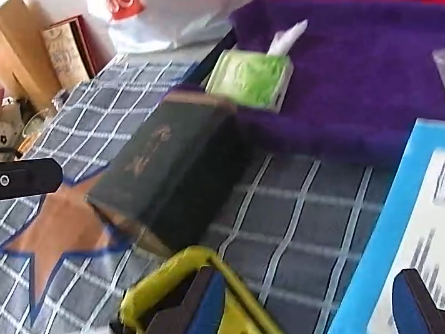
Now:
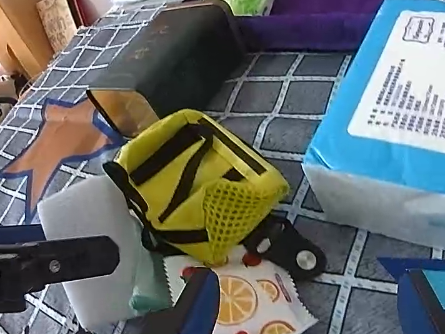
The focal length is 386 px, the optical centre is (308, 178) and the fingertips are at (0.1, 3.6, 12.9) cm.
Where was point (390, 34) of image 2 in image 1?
[420, 188]
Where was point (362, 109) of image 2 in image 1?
[383, 301]
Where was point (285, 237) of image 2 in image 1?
out of view
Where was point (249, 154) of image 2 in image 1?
[261, 319]
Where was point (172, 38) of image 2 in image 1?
[174, 149]
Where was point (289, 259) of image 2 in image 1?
out of view
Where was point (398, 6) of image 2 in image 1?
[430, 139]
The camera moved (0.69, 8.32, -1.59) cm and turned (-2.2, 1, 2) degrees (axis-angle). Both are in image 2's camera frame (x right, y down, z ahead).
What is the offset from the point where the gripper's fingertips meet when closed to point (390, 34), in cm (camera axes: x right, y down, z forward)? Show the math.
Match in image 1: (420, 188)
Lens distortion: too large to triangulate
Depth: about 21.9 cm
Right of the camera: about 4.9 cm
Down from the camera: about -8.7 cm
Offset = (right, down, depth) - fingertips = (4.9, -8.7, 21.9) - (0.1, 3.6, 12.9) = (4.8, -12.3, 9.0) cm
Would the fingertips close on that exact spot? no
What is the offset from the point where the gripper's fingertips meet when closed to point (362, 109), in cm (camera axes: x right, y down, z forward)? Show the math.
Match in image 1: (383, 301)
Lens distortion: small
With the camera's turn undone = (383, 301) rotated by (2.2, -1, -2) degrees = (379, 282)
Disparity in y = 282 - 109 = 173 px
Pixels from centre = 282 - 178 = 104 px
Depth = (focal length * move down - pixels from centre * move ahead) / disparity = (386 * 8.32 - 104 * (-1.59)) / 173 = (3211.52 - (-165.36)) / 173 = 3376.88 / 173 = 19.5 cm
Right of the camera = (x - centre x) * depth / focal length = (362 - 308) * 19.5 / 386 = 2.7 cm
Down from the camera = (y - centre y) * depth / focal length = (109 - 178) * 19.5 / 386 = -3.5 cm
Offset = (right, down, depth) - fingertips = (2.7, -3.5, 19.5) - (0.1, 3.6, 12.9) = (2.6, -7.1, 6.6) cm
Would the fingertips close on that exact spot? no
